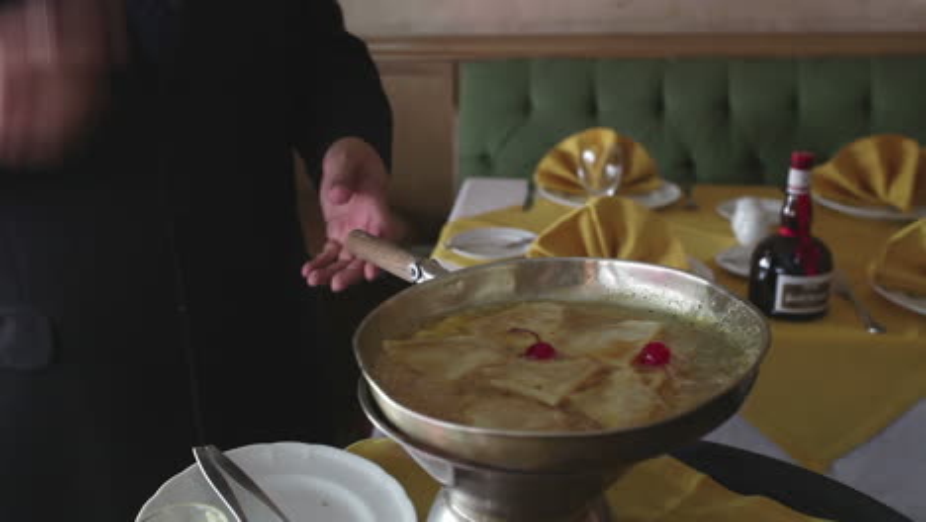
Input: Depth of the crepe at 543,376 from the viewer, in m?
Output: Around 1.048m.
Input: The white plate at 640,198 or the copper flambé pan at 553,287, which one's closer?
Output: The copper flambé pan is closer.
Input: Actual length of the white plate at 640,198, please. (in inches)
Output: It measures roughly 8.9in.
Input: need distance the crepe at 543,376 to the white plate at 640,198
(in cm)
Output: Around 102.9cm.
